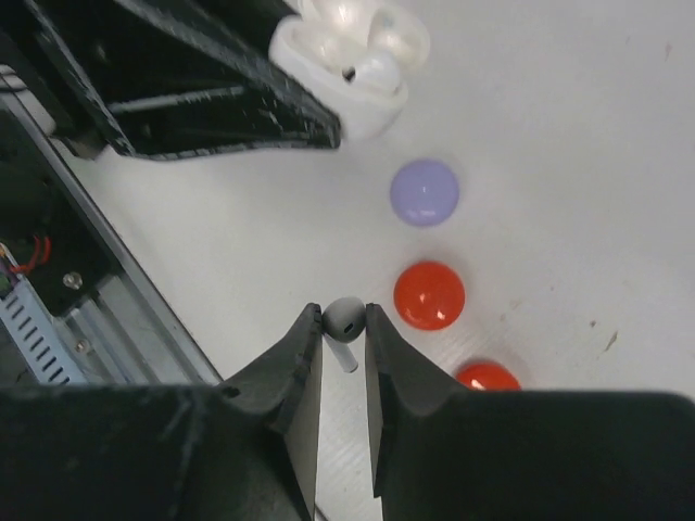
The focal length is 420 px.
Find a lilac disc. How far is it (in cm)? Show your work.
Pixel: (426, 185)
Edge pixels: (391, 192), (458, 192)
Apparent span = 458 − 391 = 67 px
Physical span ≈ 4.7 cm
Depth = focal length × physical span ÷ apparent span = 420 × 4.7 ÷ 67 = 29.5 cm
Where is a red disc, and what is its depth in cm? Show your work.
Pixel: (428, 293)
Edge pixels: (394, 296), (464, 296)
Apparent span = 464 − 394 = 70 px
Physical span ≈ 4.7 cm
Depth = focal length × physical span ÷ apparent span = 420 × 4.7 ÷ 70 = 28.2 cm
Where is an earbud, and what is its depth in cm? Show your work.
Pixel: (375, 73)
Edge pixels: (343, 72), (401, 72)
Apparent span = 401 − 343 = 58 px
Physical span ≈ 1.9 cm
Depth = focal length × physical span ÷ apparent span = 420 × 1.9 ÷ 58 = 13.8 cm
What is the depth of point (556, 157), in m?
0.307
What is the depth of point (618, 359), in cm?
28.5
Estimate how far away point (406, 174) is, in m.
0.304
